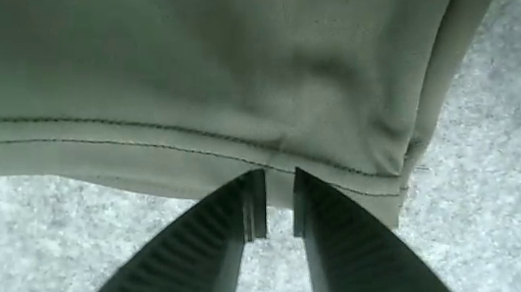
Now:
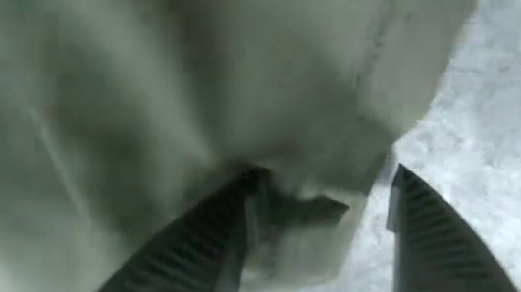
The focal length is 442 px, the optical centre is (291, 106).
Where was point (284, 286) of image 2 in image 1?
out of view
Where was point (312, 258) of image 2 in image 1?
out of view
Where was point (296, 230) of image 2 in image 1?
out of view
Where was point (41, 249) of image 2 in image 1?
out of view
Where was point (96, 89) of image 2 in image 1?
out of view
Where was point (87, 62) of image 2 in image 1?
out of view
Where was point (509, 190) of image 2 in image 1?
out of view
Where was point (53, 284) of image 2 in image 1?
out of view
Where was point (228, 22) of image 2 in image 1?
out of view
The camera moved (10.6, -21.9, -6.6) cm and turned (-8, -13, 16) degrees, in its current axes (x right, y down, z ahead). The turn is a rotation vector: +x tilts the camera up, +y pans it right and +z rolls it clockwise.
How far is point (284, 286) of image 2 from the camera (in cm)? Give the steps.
In image 1: out of view, so can't triangulate
Depth ≈ 14.5 cm
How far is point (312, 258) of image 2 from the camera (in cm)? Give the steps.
In image 1: out of view, so can't triangulate
Depth ≈ 13.9 cm
